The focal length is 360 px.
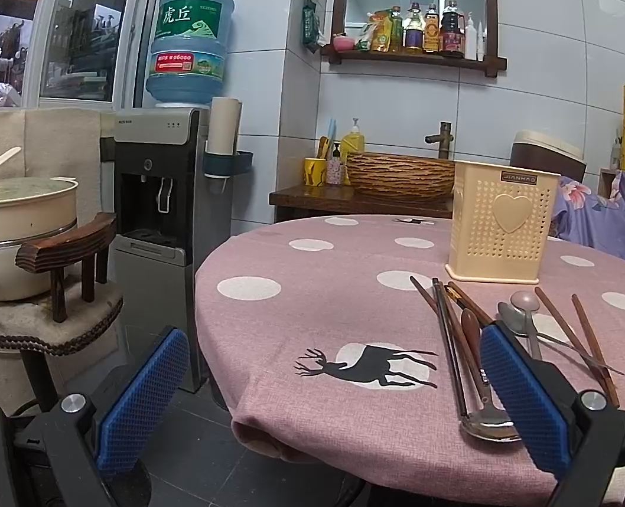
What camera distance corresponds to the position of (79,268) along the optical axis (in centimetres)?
60.3

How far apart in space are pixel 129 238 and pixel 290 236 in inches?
28.41

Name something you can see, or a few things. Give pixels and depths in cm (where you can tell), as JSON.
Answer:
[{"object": "cream perforated utensil holder", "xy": [502, 231], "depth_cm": 42.6}, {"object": "stool", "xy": [38, 321], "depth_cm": 44.4}, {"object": "water dispenser", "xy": [156, 193]}, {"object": "large metal spoon", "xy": [490, 429], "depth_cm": 17.5}, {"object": "pinkish spoon", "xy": [526, 302], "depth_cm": 35.4}]

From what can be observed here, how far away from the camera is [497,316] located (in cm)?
34.8

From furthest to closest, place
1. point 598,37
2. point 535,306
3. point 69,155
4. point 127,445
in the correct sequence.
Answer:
point 598,37, point 69,155, point 535,306, point 127,445

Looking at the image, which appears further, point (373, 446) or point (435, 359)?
point (435, 359)

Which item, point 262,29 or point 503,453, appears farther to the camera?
point 262,29

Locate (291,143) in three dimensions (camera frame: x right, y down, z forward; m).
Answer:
(-0.078, -0.394, 1.264)

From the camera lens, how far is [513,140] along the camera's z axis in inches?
46.92

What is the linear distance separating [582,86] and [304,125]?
1242 mm

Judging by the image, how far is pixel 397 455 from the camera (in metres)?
0.178

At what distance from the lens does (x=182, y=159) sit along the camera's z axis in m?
0.961

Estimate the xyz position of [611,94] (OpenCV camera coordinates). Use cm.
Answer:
(131.7, -67.6, 107.3)

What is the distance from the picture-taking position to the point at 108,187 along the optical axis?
105.2 centimetres

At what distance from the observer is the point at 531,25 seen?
1.110 m

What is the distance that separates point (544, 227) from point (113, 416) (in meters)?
0.502

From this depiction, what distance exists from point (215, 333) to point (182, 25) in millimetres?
1012

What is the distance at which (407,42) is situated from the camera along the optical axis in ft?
4.033
